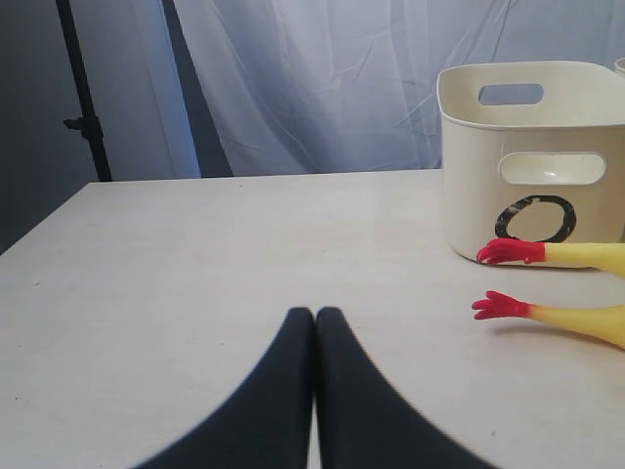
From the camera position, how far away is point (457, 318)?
409 millimetres

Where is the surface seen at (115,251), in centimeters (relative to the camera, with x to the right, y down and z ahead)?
(-22.5, 4.5, 55.7)

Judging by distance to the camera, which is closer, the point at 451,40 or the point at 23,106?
the point at 451,40

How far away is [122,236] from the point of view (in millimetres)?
586

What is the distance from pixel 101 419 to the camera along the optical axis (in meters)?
0.349

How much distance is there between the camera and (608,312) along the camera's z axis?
0.349 metres

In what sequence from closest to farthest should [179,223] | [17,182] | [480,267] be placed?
[480,267]
[179,223]
[17,182]

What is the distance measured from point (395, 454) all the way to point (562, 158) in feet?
2.051

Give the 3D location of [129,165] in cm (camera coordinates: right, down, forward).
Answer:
(-43.2, -11.1, 114.8)

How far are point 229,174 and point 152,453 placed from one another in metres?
0.794

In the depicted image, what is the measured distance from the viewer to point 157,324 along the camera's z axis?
436 mm

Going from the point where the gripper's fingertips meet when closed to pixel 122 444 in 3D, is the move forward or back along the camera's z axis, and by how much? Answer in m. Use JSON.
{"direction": "forward", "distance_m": 0.210}

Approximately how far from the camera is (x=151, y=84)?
104.8cm

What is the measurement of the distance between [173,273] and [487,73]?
1.440 ft

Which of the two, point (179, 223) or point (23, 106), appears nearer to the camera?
point (179, 223)

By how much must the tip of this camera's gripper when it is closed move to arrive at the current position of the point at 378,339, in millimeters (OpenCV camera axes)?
(53, 72, 274)

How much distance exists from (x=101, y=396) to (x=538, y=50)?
71.8cm

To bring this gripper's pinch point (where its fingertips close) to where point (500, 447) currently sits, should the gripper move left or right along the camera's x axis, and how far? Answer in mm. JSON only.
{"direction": "right", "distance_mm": 116}

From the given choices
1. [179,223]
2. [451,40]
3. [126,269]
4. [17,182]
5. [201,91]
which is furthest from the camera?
[17,182]

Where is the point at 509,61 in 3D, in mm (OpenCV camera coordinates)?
(299, -229, 734)

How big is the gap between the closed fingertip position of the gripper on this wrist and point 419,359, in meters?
0.278

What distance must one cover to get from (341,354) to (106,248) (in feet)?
1.749

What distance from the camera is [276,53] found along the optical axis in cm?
83.1

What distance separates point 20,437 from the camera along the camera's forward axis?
34.1 cm

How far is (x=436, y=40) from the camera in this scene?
28.97 inches

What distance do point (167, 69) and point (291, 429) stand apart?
1051 millimetres

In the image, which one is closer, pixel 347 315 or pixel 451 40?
pixel 347 315
